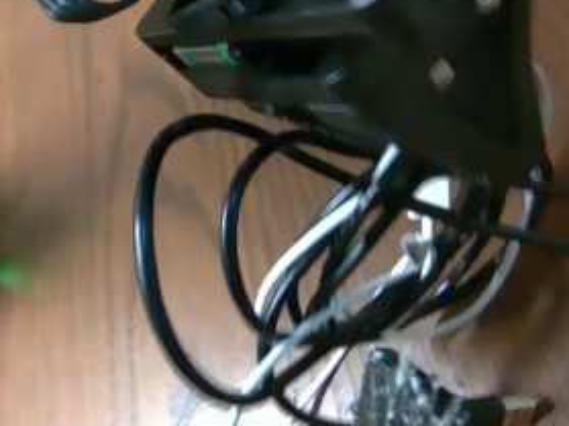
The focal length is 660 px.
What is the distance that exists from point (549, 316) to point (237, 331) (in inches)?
5.12

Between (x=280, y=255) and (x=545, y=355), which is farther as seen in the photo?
(x=280, y=255)

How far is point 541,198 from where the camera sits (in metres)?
0.272

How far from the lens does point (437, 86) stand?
0.488 feet

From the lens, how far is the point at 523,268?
27.0cm

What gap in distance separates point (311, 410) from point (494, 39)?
0.582ft

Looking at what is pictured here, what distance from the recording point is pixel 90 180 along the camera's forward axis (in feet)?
1.309

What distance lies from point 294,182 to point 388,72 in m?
0.194

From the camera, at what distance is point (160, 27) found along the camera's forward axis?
6.50 inches

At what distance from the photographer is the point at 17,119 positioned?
1.506 ft

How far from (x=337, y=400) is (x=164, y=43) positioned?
0.175 m

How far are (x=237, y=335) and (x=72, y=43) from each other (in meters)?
0.265

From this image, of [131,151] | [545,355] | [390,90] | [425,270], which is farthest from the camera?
[131,151]

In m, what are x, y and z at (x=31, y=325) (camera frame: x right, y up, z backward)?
(-0.152, -0.068, -0.380)

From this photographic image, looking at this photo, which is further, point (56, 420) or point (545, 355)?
point (56, 420)

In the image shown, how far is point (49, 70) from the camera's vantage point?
462mm

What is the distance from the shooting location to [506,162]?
182mm

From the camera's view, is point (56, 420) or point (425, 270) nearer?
point (425, 270)

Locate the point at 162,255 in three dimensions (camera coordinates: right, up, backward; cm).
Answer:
(-6.6, -2.3, -35.2)

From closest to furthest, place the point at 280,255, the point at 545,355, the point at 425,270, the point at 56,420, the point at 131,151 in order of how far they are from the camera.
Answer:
the point at 425,270, the point at 545,355, the point at 280,255, the point at 56,420, the point at 131,151

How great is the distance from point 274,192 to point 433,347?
0.348 feet

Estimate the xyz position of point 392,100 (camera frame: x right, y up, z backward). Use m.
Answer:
(0.021, 0.023, -0.140)

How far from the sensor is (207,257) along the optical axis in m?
0.338
